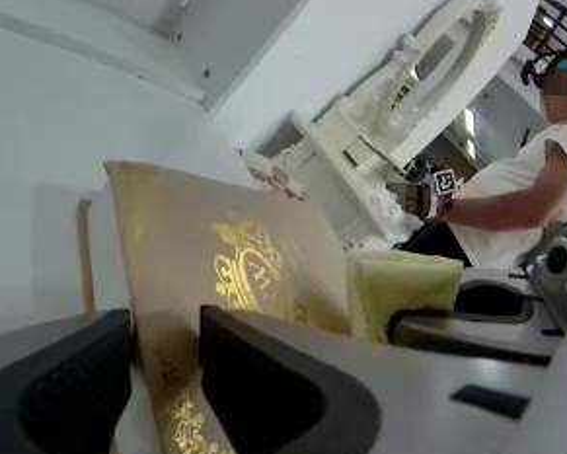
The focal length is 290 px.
**Question:** If you measured straight from the book at pixel (x=225, y=260) to the spot at (x=143, y=314) with a ruler, what would you get?
**Answer:** ~5.9 centimetres.

**Question:** Where along the depth axis is the spot at (x=195, y=427), counting from the camera?
**Answer:** ~11.1 centimetres.

**Question:** Looking at this photo, what's the depth of the spot at (x=143, y=314)?
**Answer:** ~9.8 centimetres.

**Question:** How much distance separates the camera from the book at pixel (x=225, y=260)?
**Answer:** ~15.2 centimetres.

**Question:** Can you tell how far the spot at (x=398, y=127) is from the camera?
**Answer:** ~133.5 centimetres.

